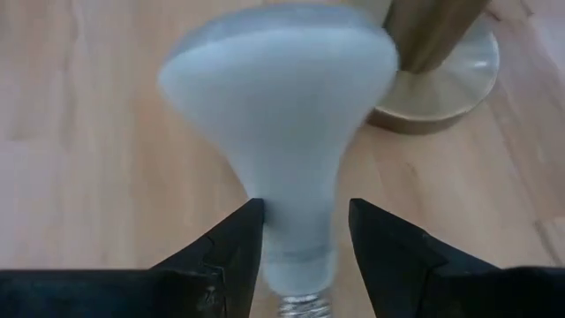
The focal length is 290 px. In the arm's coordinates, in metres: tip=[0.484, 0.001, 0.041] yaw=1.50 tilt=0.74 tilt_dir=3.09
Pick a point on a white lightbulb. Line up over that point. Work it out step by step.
White lightbulb: at (275, 78)
Spot straight below the gripper: (310, 213)
Offset right in the image ~ -0.012 m
Offset up in the image ~ 0.034 m
Image right, in the arm's axes = (cos(yaw), sin(yaw)) = (cos(1.50), sin(1.50)) = (0.071, 0.997)
Image up, in the arm's axes = (-sin(yaw), cos(yaw)) = (-0.997, 0.071)
Move = offset right * image right + offset up * image up = -0.012 * (0.071, 0.997) + 0.034 * (-0.997, 0.071) = (-0.035, -0.010) m
Goal = tip + move = (0.484, 0.001) + (-0.035, -0.010) = (0.449, -0.009) m
Length of the move = sqrt((-0.035)**2 + (-0.010)**2) = 0.036 m
Lined up already (within 0.02 m)? 0.036 >= 0.02, so no
